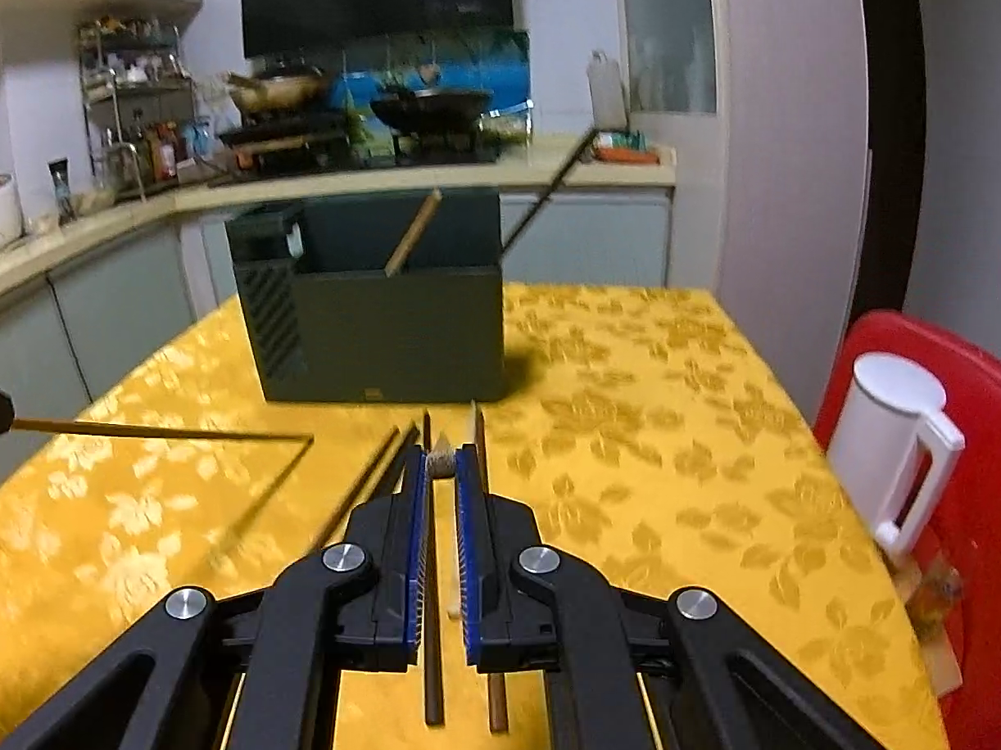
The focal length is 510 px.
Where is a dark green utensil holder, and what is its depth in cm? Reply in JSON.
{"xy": [389, 317], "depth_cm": 37.8}
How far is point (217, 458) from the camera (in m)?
0.355
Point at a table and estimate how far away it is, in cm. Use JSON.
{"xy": [649, 456], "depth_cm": 32.7}
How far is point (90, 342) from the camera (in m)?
0.874
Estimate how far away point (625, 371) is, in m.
0.434
